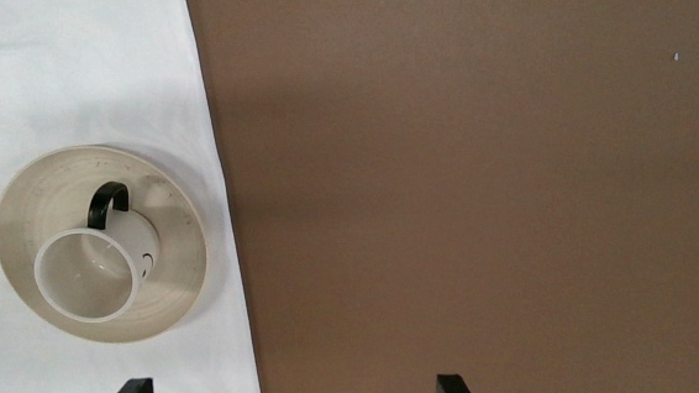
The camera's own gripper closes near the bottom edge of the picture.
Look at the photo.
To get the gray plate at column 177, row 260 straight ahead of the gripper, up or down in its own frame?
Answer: Go down.
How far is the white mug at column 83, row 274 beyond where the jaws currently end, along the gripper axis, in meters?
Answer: The white mug at column 83, row 274 is 0.358 m ahead.
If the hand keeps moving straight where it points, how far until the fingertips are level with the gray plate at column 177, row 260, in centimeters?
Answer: Around 37.1 cm to go.
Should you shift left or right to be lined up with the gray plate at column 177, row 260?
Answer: Confirmed: left.
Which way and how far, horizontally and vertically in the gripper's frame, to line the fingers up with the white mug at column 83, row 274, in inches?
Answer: Move the gripper 10.0 in to the left and 2.1 in down.
